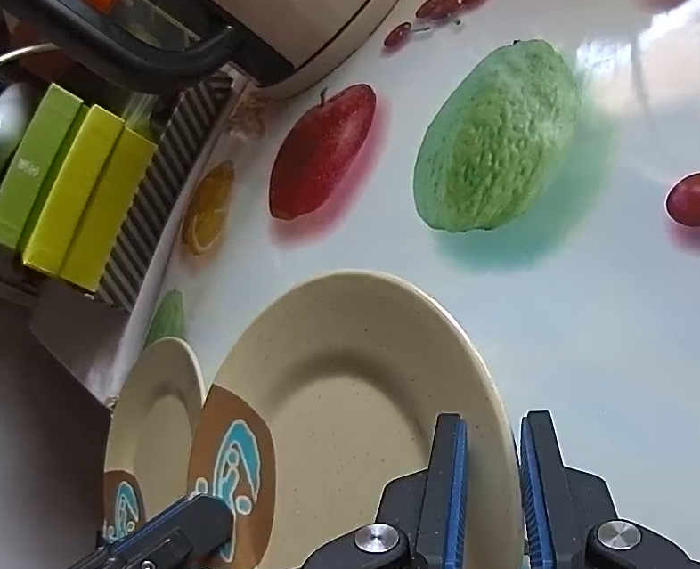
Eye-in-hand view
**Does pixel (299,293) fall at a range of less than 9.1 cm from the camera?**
No.

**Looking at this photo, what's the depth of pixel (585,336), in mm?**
That's 144 mm.

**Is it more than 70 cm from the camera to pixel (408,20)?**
No.

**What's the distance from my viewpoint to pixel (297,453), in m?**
Its depth is about 0.179 m.

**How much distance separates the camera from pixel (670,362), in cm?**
Close to 12.3 cm.

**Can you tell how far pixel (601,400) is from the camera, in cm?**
Somewhere near 13.4 cm.

